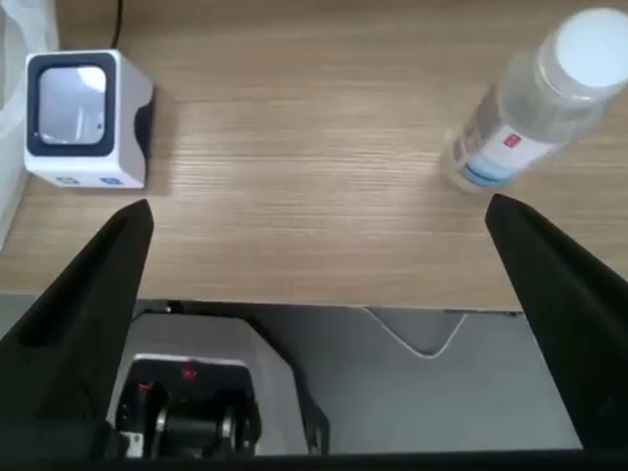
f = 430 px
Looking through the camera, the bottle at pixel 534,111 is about 0.23 m away.
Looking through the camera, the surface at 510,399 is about 1.06 m away.
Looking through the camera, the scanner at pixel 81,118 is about 0.36 m away.
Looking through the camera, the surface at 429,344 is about 1.09 m away.
